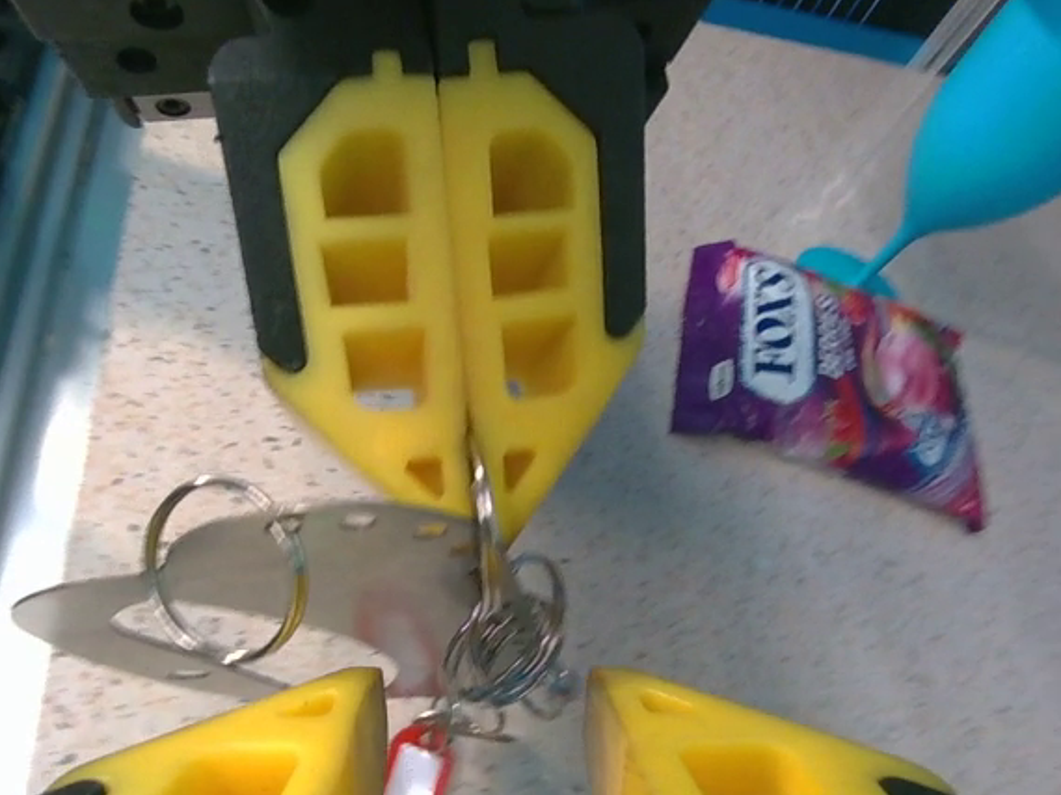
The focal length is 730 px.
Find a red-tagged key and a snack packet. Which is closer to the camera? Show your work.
Red-tagged key: at (421, 753), depth ≈ 24.8 cm
Snack packet: at (827, 371), depth ≈ 35.6 cm
Comparison: 24.8 < 35.6
Answer: red-tagged key
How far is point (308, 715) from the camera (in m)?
0.078
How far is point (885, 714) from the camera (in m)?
0.302
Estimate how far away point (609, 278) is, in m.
0.095
